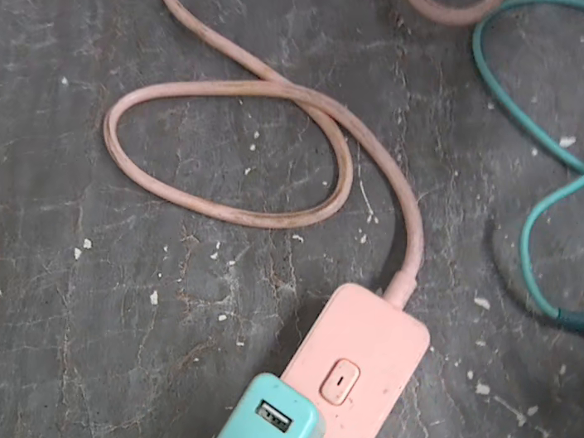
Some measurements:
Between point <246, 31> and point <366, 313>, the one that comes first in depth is point <366, 313>.
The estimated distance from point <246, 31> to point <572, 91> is 17 centimetres.
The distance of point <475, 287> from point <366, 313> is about 6 centimetres.
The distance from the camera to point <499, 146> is 29 centimetres.
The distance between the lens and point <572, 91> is 30 centimetres.
